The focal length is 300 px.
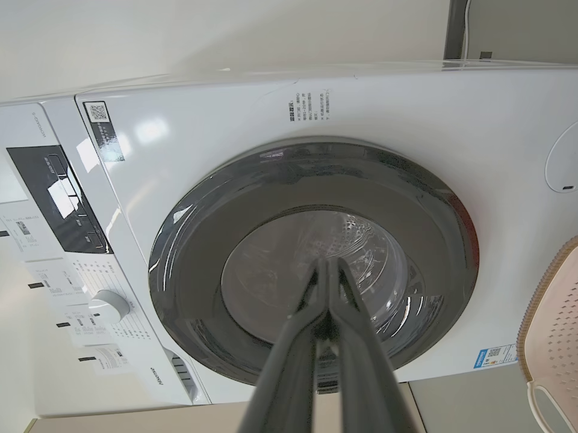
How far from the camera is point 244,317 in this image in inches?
17.87

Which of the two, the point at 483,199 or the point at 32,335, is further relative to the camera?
the point at 32,335

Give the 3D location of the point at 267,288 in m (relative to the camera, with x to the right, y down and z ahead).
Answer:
(-0.032, 0.113, 0.461)

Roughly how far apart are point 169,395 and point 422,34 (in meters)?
0.81

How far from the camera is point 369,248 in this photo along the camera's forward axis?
419 mm

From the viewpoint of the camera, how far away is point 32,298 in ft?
2.62

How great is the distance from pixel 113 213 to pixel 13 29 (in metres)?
0.55

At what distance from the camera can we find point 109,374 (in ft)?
2.99

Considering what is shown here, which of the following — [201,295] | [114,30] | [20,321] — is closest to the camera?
[201,295]

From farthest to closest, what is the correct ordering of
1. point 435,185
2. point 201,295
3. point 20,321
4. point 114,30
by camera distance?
1. point 20,321
2. point 114,30
3. point 201,295
4. point 435,185

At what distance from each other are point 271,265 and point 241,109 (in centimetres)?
23.1

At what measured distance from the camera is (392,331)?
0.44 metres

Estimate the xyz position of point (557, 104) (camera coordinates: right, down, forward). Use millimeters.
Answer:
(282, -119, 268)

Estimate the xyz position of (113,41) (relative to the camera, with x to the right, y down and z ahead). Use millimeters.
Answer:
(-339, -341, 596)

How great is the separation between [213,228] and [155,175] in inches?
3.35

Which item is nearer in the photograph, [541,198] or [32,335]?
[541,198]

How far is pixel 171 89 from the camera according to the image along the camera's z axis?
0.980ft

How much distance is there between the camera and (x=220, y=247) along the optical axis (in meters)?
0.36

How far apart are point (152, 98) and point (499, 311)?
0.55 metres

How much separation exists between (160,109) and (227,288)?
0.25 metres

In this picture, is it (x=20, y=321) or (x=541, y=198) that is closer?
(x=541, y=198)

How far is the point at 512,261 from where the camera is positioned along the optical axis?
0.37 m

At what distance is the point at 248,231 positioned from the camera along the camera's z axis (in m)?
0.35
